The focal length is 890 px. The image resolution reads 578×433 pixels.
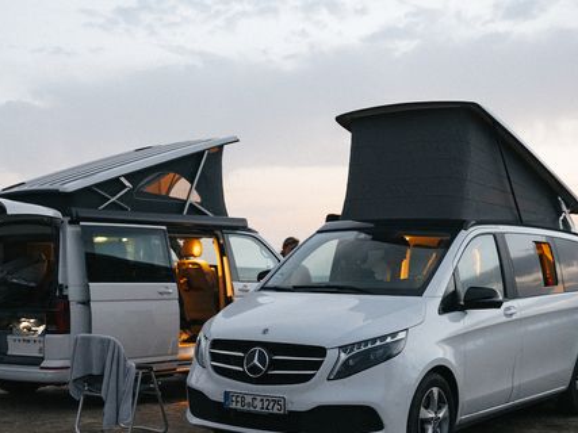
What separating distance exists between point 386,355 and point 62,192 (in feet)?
14.5

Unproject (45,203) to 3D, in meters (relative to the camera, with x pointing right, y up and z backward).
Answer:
(-2.53, 0.13, -9.14)

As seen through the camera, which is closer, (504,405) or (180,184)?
(504,405)

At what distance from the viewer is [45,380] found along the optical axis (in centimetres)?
855

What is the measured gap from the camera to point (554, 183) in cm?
1009

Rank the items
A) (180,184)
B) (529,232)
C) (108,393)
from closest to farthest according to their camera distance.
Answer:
(108,393), (529,232), (180,184)

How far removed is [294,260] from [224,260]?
335cm

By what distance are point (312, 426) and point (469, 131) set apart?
3855mm

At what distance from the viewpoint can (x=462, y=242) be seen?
7.10 meters

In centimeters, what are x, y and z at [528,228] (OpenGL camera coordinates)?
(226, -11, -847)

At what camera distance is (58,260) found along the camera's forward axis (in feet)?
29.0

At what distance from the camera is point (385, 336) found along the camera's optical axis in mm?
5991

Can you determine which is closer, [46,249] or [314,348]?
[314,348]

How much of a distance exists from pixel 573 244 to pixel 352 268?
11.2 ft

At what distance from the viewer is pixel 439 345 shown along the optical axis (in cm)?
630

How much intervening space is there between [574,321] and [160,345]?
4.24m

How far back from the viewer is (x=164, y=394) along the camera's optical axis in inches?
410

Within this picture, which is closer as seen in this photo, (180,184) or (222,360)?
(222,360)

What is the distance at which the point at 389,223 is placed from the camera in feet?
25.0

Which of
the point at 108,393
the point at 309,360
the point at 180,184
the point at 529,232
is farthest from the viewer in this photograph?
the point at 180,184

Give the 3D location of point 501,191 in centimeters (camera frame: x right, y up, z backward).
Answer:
(216, 25, -912)

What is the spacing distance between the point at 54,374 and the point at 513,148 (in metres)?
5.18

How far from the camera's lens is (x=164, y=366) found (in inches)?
374
